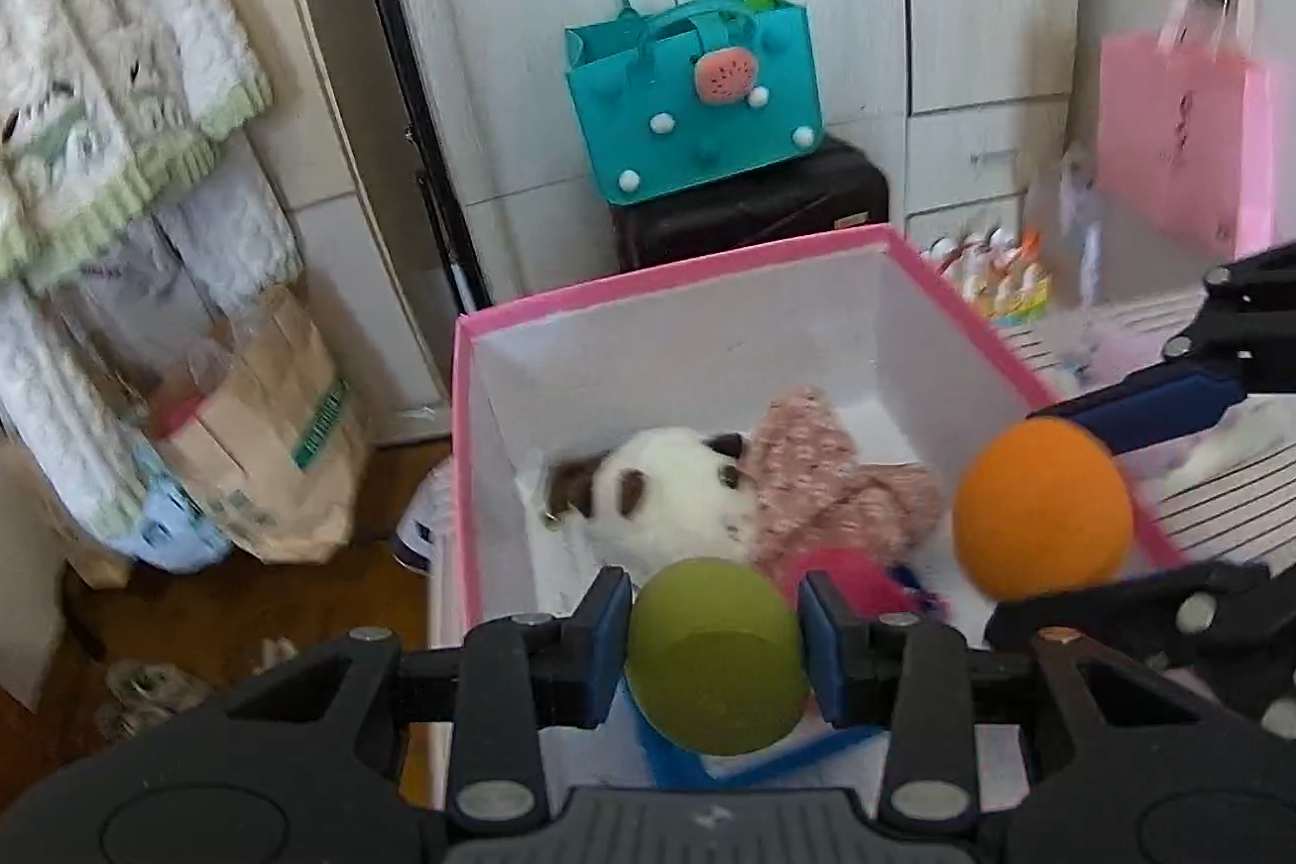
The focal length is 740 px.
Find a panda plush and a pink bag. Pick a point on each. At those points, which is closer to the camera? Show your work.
Panda plush: at (673, 494), depth ≈ 27.2 cm
Pink bag: at (1186, 149), depth ≈ 79.7 cm
Depths: 27.2 < 79.7
Closer to the camera: panda plush
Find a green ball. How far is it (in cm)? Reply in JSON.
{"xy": [712, 637], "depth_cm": 13.5}
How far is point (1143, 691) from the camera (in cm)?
7.6
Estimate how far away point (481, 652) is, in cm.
9.5
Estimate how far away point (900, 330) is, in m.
0.339
